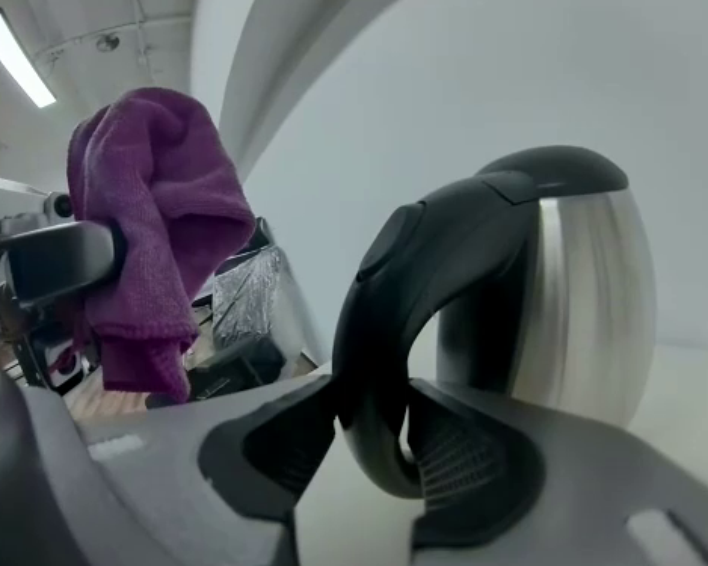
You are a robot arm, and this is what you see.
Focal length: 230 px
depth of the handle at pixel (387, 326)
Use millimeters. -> 96 millimeters
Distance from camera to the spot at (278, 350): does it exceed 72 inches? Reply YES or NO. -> NO
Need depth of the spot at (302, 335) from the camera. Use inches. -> 40.7 inches
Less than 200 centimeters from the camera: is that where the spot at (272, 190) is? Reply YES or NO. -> YES
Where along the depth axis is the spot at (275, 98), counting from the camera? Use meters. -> 0.551 meters
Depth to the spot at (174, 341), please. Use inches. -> 3.1 inches
